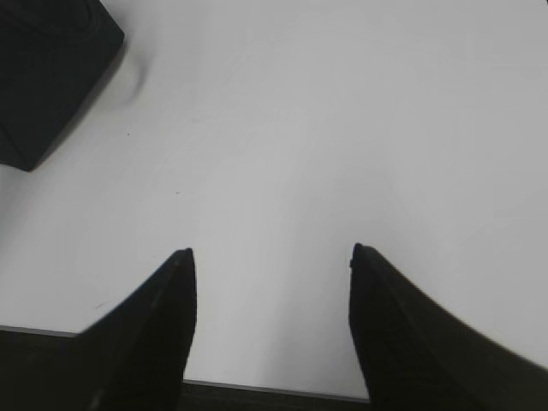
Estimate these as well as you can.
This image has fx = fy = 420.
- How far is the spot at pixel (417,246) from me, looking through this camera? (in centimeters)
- approximately 36.7 cm
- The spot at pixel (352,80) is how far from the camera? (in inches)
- approximately 19.4 in
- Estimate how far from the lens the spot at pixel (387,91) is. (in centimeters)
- approximately 47.9 cm
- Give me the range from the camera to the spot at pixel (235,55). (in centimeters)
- approximately 53.1 cm
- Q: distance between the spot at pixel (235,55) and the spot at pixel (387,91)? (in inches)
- approximately 7.6 in
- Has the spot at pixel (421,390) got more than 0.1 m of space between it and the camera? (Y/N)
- N
